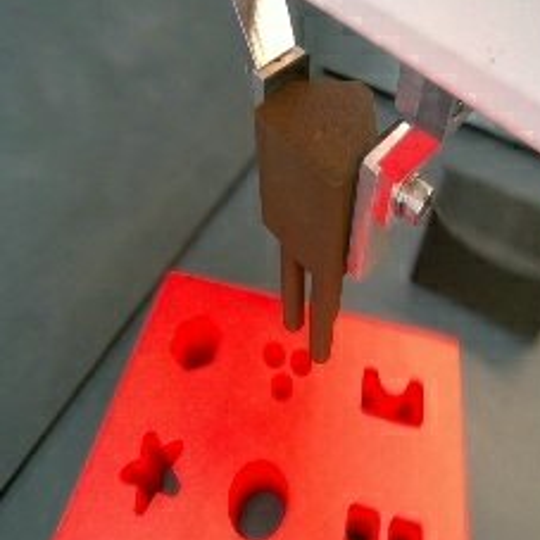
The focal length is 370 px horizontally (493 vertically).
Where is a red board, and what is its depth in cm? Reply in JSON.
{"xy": [365, 453], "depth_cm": 23.5}
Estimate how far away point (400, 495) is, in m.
0.224
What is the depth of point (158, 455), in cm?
25.8
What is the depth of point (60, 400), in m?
0.292
